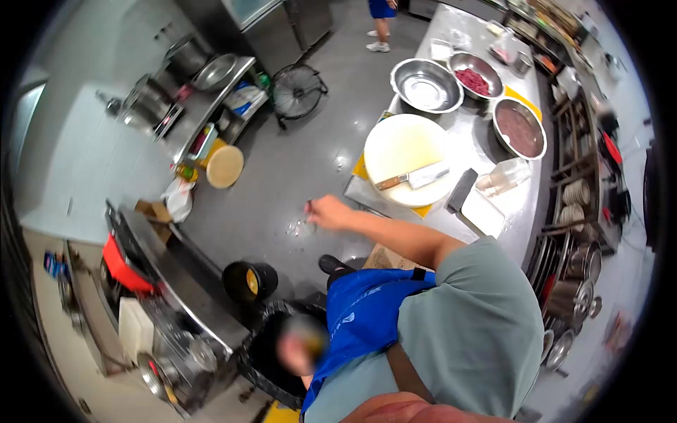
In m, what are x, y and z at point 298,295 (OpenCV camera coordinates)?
(-0.237, 0.726, 1.500)

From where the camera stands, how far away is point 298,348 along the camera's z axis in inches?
21.04

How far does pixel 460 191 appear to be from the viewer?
72.7cm

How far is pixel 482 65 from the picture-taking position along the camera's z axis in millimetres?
721

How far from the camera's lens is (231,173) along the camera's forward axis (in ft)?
5.229

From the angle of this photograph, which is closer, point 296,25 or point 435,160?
point 435,160

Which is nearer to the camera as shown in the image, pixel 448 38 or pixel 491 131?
pixel 491 131

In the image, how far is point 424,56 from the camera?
2.933 ft

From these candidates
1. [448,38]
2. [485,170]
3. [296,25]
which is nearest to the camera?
[485,170]

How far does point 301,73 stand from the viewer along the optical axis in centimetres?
153.1

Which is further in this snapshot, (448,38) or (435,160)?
(448,38)

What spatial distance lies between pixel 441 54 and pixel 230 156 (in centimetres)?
159.3

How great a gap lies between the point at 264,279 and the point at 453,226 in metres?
1.200

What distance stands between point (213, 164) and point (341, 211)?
1.329 m

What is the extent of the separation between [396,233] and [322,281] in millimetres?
1216

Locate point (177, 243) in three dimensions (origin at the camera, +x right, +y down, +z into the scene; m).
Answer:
(-1.315, 0.385, 1.493)

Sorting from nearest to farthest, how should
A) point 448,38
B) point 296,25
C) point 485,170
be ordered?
point 485,170 → point 448,38 → point 296,25

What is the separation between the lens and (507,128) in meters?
0.702

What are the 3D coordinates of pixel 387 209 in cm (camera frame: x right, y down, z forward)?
(21.2, 4.3, 77.9)

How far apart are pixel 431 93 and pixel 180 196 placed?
2.153 metres

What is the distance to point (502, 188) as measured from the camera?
662 millimetres

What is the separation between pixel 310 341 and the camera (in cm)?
55.8

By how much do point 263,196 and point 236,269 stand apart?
2.030 feet
